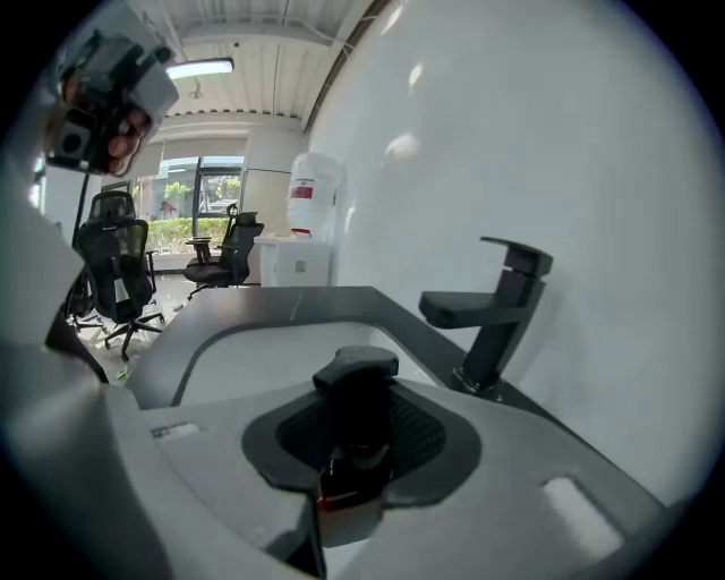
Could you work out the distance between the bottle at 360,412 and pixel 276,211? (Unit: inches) 122.5 inches
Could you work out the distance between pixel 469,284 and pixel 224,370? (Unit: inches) 16.6 inches
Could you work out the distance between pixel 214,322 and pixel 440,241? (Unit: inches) 17.7 inches
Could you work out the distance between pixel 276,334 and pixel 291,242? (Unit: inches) 25.7 inches
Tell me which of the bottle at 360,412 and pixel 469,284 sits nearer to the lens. That would be the bottle at 360,412.
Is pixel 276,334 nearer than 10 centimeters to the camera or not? no
